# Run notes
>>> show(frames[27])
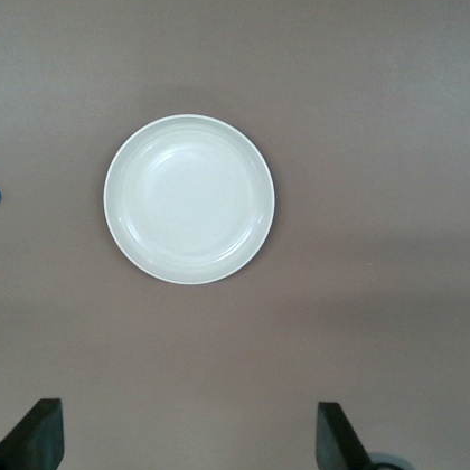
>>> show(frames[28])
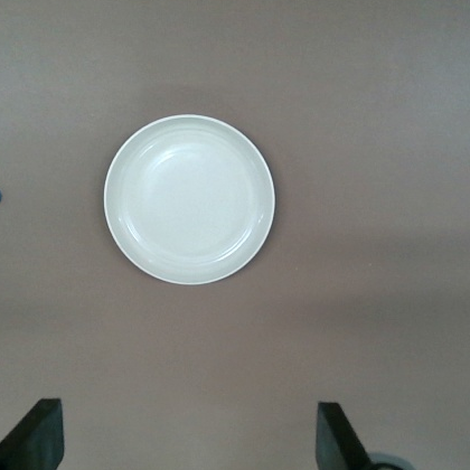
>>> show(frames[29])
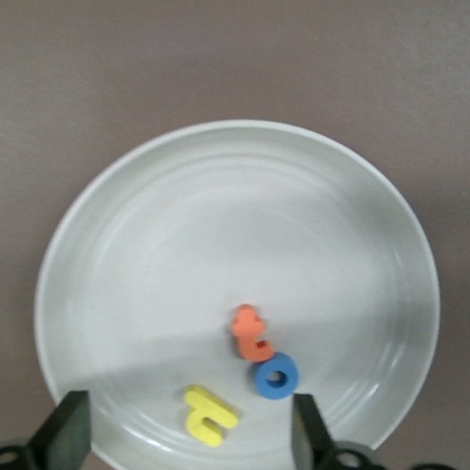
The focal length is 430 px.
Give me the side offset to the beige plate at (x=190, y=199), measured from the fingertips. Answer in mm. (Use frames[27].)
23 millimeters left

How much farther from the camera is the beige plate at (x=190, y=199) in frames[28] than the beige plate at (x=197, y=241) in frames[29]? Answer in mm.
299 millimeters

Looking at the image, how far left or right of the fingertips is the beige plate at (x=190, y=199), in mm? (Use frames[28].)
23 millimeters left

